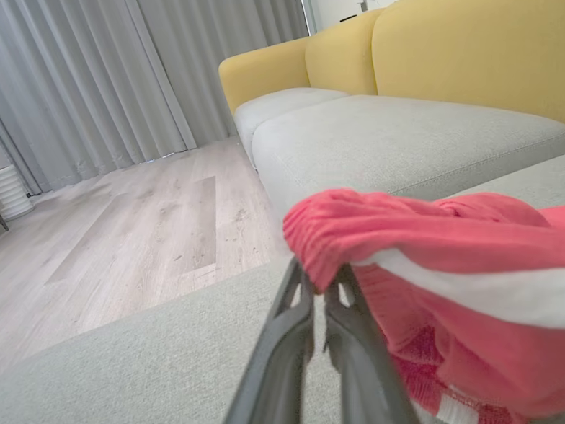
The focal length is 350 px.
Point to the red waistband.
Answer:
[318, 232]

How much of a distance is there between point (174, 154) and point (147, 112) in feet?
1.446

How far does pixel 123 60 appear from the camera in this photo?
332.2 cm

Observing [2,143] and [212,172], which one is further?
[2,143]

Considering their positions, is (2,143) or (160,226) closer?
(160,226)

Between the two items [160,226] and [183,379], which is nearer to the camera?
[183,379]

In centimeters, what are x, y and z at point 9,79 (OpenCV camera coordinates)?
(-235.2, -113.9, 325.5)

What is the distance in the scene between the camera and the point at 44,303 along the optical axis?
4.423ft

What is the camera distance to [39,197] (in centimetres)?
338.9

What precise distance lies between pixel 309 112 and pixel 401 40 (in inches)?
17.19

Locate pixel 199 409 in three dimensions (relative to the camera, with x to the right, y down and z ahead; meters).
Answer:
(-0.055, 0.132, 0.231)

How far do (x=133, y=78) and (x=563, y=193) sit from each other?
11.986 feet

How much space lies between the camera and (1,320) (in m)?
1.323

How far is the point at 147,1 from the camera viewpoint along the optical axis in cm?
323.8

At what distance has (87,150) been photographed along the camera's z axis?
3.528 meters

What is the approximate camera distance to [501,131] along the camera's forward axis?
25.32 inches

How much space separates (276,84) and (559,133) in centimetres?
232.7

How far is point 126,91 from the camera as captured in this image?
341.0cm
